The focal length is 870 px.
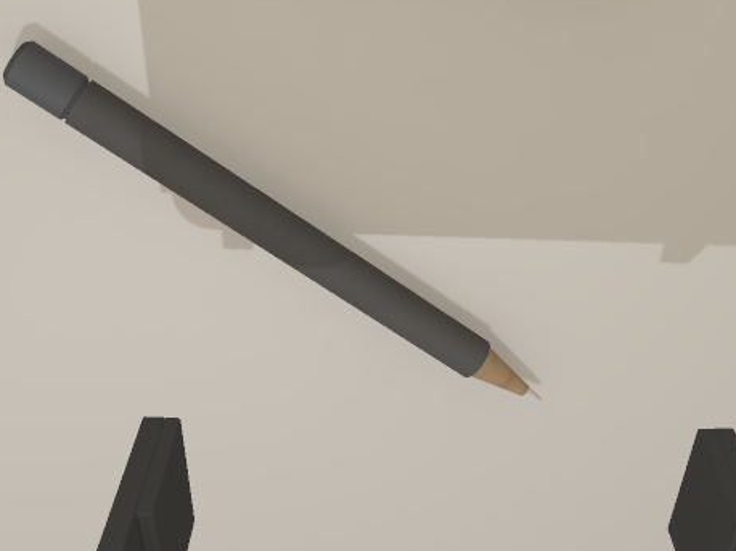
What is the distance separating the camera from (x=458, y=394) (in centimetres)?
19.3

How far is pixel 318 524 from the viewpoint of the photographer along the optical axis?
214 mm

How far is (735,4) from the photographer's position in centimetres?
15.0

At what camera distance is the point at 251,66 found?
158mm

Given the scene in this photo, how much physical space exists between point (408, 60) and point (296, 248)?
0.040m

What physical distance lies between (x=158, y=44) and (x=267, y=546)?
12.6 centimetres

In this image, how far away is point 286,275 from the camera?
7.07 inches

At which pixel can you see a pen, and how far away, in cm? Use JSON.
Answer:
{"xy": [251, 214], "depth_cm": 16.3}

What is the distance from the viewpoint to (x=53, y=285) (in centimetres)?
18.2

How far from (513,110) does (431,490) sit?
96 millimetres

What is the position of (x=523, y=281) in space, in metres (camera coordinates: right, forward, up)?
(0.032, 0.179, -0.001)

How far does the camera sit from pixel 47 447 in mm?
204

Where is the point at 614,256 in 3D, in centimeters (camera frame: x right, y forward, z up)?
(5.0, 17.5, 0.4)

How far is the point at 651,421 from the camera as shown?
0.643 ft

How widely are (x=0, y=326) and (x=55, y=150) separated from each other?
4.4 centimetres
